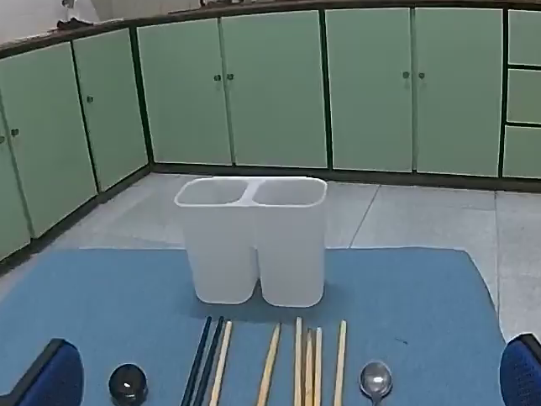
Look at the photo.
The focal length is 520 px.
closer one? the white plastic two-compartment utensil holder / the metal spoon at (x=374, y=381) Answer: metal spoon
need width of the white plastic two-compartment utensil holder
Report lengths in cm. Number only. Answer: 13.9
